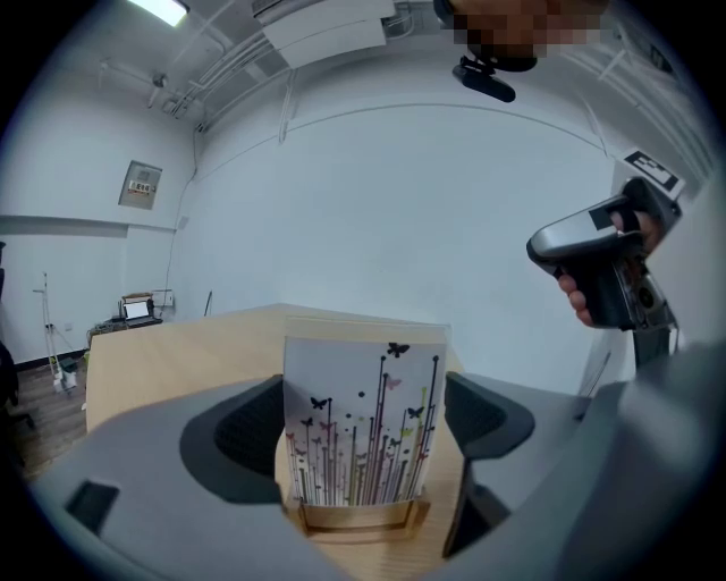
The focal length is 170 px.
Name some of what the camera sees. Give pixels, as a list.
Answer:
- low wooden holder [354, 516]
- white card [364, 420]

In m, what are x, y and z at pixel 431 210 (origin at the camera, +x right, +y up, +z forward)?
(0.353, 0.419, 0.812)

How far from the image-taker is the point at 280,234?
1.078 m

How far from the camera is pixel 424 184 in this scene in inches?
31.79

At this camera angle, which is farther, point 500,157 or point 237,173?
point 237,173

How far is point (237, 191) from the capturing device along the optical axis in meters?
1.196

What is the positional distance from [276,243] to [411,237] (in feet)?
2.920

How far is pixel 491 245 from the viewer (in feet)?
2.435

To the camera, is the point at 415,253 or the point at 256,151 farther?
the point at 256,151

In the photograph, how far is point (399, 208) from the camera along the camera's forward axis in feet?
2.809

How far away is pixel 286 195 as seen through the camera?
1049mm

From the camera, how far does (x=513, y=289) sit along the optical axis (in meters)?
0.725

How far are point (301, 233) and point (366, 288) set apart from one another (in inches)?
22.01

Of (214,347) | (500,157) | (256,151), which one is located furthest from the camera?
(256,151)

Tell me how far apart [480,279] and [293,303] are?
111.4 cm

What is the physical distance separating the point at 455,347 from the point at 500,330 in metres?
0.265

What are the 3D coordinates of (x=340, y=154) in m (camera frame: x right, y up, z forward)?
(-0.146, 0.868, 0.920)

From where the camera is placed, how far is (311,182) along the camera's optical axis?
0.988 m
